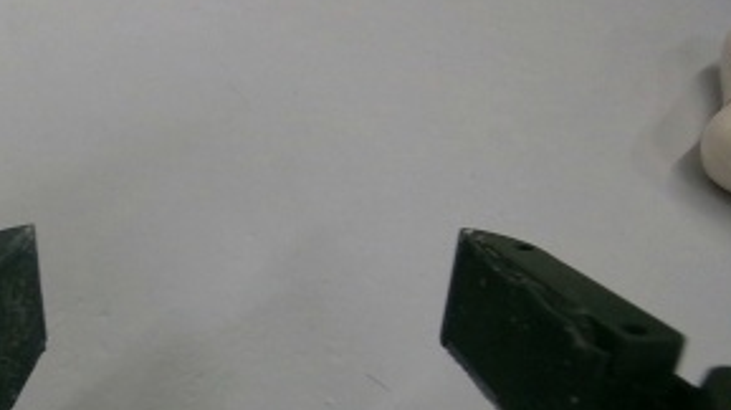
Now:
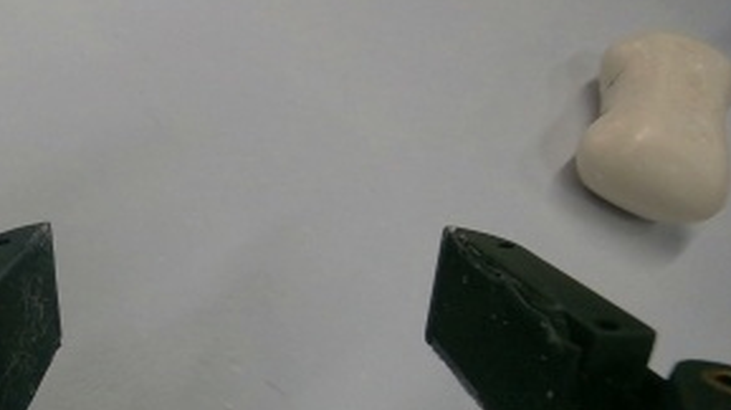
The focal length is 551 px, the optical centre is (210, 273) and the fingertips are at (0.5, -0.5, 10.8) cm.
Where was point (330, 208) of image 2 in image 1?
[424, 197]
